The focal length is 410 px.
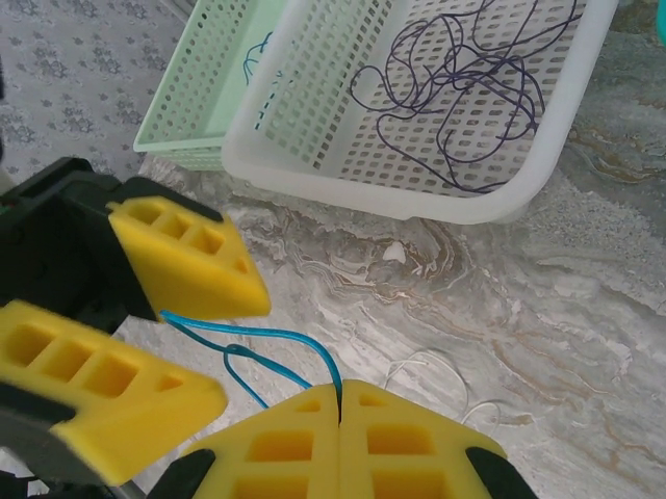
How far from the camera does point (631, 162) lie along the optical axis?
0.849 ft

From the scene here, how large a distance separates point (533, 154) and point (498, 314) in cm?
12.5

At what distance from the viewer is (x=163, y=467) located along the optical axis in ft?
1.34

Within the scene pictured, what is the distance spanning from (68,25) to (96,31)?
0.135ft

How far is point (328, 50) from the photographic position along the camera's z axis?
384 mm

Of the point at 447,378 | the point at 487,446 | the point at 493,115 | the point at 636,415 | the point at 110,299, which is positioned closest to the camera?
the point at 487,446

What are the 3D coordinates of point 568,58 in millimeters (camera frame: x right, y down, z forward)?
(112, -92, 193)

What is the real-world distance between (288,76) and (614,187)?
0.891ft

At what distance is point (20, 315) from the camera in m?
0.11

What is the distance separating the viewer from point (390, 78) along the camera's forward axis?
400mm

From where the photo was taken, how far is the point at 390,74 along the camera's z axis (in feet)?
1.32

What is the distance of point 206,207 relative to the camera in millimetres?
157

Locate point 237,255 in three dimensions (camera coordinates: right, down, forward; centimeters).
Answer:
(-3.5, 0.2, 14.6)

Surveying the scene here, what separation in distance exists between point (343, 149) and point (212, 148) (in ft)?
0.44

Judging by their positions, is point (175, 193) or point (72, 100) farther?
point (72, 100)

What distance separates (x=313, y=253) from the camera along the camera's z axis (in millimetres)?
390

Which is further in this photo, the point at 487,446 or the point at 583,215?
the point at 583,215

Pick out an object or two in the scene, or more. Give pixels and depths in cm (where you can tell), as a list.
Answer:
- white basket (416,199): 21.7 cm
- purple cables (458,73)
